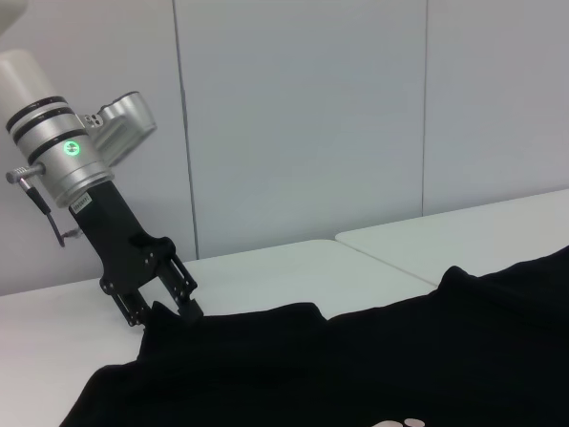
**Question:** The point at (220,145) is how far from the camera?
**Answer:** 31.7in

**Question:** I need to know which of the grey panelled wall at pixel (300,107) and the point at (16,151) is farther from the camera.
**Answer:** the grey panelled wall at pixel (300,107)

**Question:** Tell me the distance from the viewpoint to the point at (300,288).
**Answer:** 26.5in

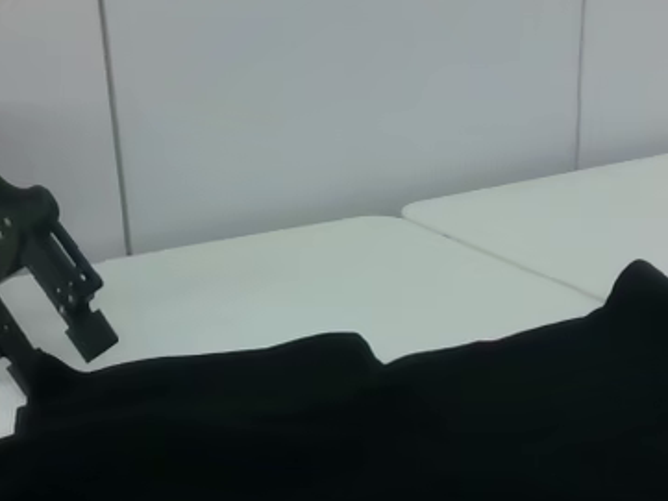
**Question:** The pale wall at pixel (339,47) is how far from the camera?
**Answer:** 33.1in

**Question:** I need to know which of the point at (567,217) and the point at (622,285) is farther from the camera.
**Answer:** the point at (567,217)

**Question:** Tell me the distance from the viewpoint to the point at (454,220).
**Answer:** 32.3in

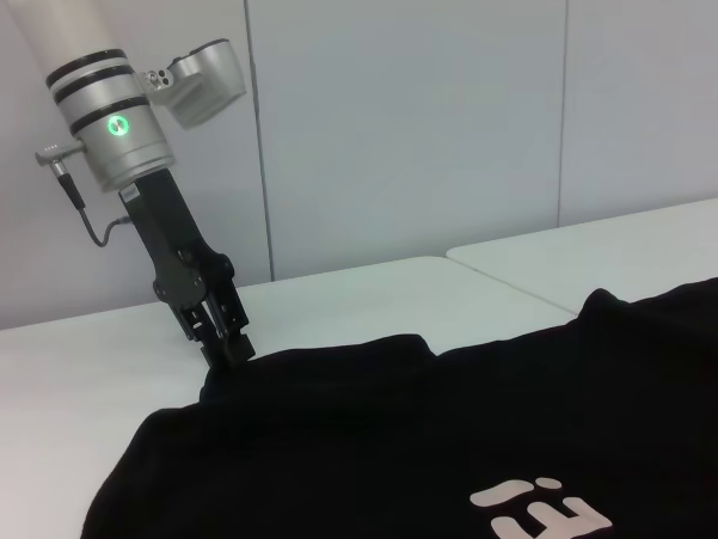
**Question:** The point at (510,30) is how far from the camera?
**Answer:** 33.5in

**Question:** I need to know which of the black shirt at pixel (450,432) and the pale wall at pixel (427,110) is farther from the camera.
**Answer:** the pale wall

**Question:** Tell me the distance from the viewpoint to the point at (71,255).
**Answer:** 28.9in

